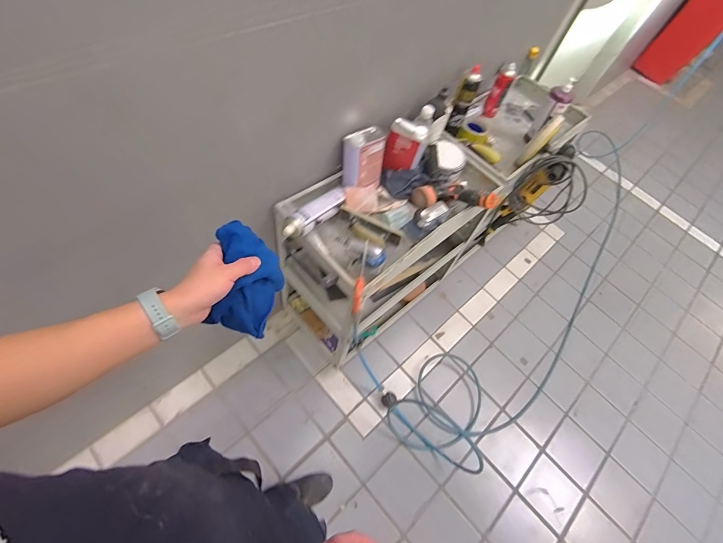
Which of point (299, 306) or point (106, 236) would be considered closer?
point (106, 236)

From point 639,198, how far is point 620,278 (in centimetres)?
70.4

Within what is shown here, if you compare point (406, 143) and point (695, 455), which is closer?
point (406, 143)

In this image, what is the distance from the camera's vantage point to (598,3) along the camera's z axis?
2105 millimetres

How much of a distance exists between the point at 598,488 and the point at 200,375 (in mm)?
1642

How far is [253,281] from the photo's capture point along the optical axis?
21.17 inches

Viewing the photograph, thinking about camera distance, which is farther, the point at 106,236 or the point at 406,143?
the point at 406,143

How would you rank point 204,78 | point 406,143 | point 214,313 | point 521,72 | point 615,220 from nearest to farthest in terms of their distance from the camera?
point 214,313 → point 204,78 → point 406,143 → point 521,72 → point 615,220

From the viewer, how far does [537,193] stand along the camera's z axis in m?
1.341

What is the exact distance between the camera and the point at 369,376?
1.591m

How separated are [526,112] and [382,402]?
4.428ft

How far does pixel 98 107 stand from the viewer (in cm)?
63.5

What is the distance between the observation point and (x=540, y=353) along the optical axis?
1.675m

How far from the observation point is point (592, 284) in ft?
6.323

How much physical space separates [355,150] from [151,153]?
499 millimetres

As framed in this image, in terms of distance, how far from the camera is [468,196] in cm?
111.5

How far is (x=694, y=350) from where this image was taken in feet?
5.719

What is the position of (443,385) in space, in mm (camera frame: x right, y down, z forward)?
(357, 497, 1560)

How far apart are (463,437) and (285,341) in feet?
2.750

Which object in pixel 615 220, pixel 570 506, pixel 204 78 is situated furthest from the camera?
pixel 615 220

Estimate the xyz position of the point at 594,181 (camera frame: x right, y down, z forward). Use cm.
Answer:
(151.4, -58.7, 233.4)

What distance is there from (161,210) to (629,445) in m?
1.901

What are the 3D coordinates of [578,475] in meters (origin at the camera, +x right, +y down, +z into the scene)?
(0.877, 0.823, 1.450)
